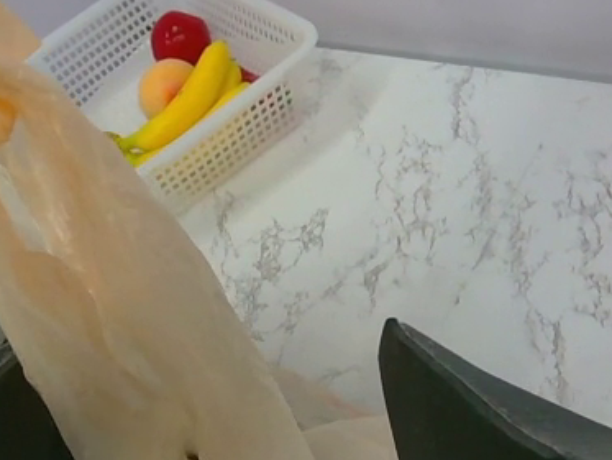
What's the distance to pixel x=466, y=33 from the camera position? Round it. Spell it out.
seventy centimetres

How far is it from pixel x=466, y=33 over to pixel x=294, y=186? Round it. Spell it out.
twenty-four centimetres

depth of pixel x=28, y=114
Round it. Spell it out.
eleven centimetres

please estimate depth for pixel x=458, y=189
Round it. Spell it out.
fifty-nine centimetres

